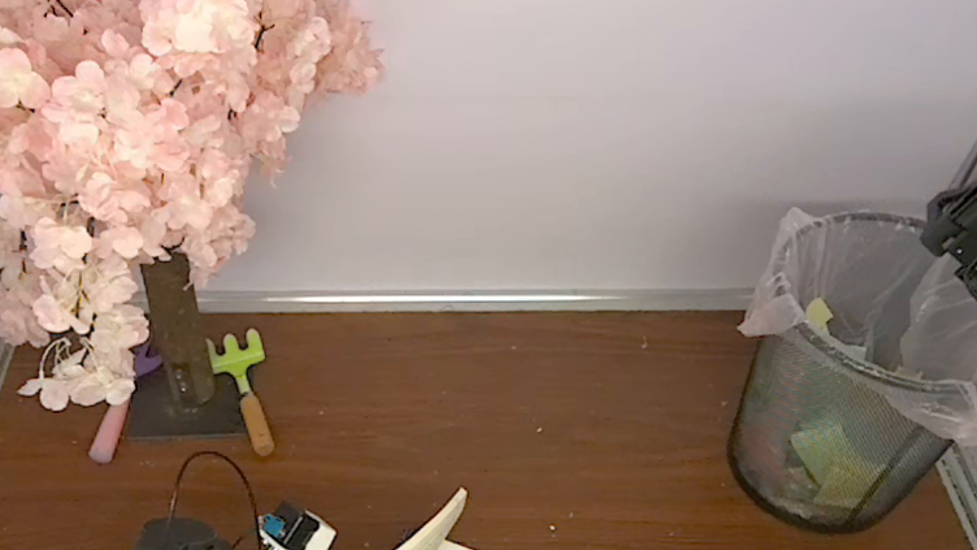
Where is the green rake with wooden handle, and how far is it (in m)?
(234, 359), 1.164 m
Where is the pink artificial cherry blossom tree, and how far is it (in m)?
(127, 43), 0.660 m
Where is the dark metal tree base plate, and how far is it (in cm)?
(153, 415), 112.8 cm
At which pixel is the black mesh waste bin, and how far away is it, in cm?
(825, 441), 94.3 cm
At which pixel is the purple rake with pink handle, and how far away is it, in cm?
(103, 449), 107.4 cm
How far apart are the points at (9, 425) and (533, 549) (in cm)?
62.1
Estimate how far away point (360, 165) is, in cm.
138.8
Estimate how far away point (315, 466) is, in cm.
109.8
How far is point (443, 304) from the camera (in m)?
1.26
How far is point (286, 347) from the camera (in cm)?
118.9
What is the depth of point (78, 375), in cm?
78.0
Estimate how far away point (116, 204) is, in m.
0.65
